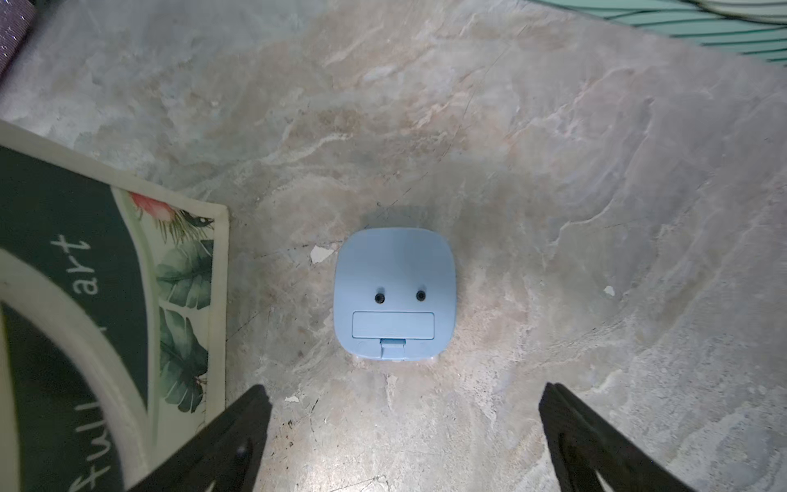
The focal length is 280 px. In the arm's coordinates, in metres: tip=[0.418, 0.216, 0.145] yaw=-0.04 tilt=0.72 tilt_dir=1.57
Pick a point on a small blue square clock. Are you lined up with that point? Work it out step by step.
Small blue square clock: at (394, 285)
Spot straight below the gripper: (406, 360)
Gap right in the image ~ -0.009 m
Gap up in the image ~ 0.048 m
Image right, in the arm's axes = (cos(yaw), sin(yaw)) = (cos(-0.04), sin(-0.04)) = (0.999, -0.040)
Image up, in the arm's axes = (-sin(yaw), cos(yaw)) = (0.040, 0.999)
Move = gap right * image right + gap up * image up = -0.009 * (0.999, -0.040) + 0.048 * (0.040, 0.999) = (-0.007, 0.048) m
Goal = tip + move = (0.418, 0.216) + (-0.007, 0.048) = (0.411, 0.264) m
Length of the move = sqrt((-0.007)**2 + 0.048**2) = 0.049 m
Lined up (within 0.02 m)? 0.049 >= 0.02, so no
